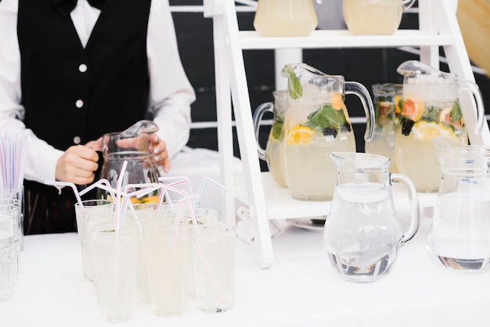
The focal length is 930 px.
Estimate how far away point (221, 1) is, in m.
1.705
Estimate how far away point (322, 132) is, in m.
1.660
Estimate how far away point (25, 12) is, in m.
2.053
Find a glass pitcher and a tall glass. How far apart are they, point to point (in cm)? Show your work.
Glass pitcher: pixel (318, 129), depth ≈ 165.8 cm
Tall glass: pixel (114, 271), depth ≈ 137.5 cm
Offset in the image plane ≈ 39.0 cm
Depth offset = 165.8 - 137.5 = 28.3 cm
Straight-line distance = sqrt(offset in the image plane^2 + depth offset^2) = sqrt(39.0^2 + 28.3^2) = 48.2 cm
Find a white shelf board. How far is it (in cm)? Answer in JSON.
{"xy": [344, 41], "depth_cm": 170.9}
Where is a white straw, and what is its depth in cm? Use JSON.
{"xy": [208, 271], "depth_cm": 139.0}
